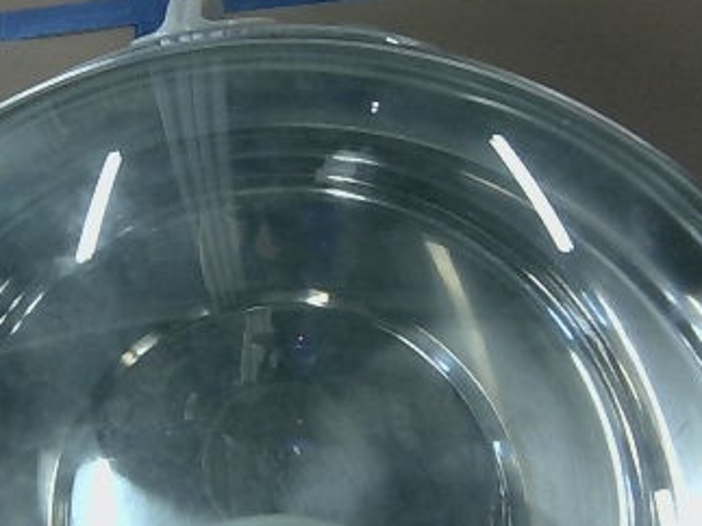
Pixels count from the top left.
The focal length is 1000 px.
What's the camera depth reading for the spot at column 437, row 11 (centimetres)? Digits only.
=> 33.1
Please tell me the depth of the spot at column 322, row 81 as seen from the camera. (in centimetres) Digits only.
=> 21.0
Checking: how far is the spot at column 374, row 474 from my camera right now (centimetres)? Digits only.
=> 28.9
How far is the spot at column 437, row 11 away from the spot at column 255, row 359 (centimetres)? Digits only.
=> 13.2
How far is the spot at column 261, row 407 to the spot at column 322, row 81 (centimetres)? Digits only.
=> 11.1
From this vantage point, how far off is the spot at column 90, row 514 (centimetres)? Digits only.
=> 27.6
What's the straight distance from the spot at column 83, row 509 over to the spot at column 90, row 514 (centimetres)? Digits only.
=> 0.2
